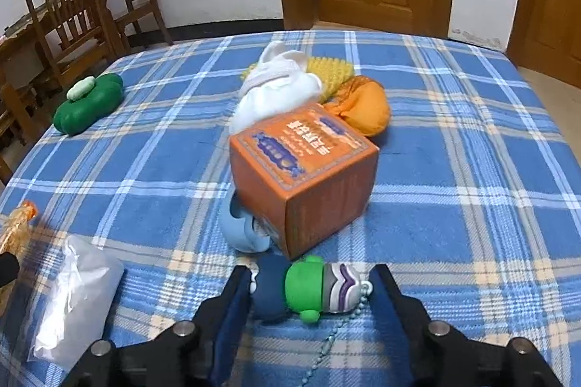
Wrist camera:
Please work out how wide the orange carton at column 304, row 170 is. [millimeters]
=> ~58 mm
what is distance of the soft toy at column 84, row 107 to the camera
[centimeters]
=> ~22.8 cm
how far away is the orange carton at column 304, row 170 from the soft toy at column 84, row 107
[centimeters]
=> ~27.1 cm
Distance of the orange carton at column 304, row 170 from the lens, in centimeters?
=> ~10.7 cm
